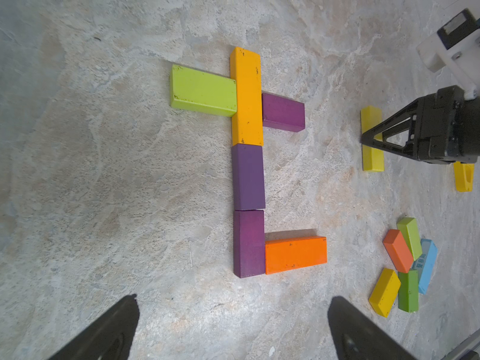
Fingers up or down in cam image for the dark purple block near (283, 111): up
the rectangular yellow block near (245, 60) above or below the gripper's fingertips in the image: above
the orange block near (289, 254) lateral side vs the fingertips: right
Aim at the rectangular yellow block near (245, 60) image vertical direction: up
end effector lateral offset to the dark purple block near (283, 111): right 53mm
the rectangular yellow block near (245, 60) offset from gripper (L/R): right 11mm
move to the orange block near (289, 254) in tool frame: right 58mm, down 64mm, forward 97mm
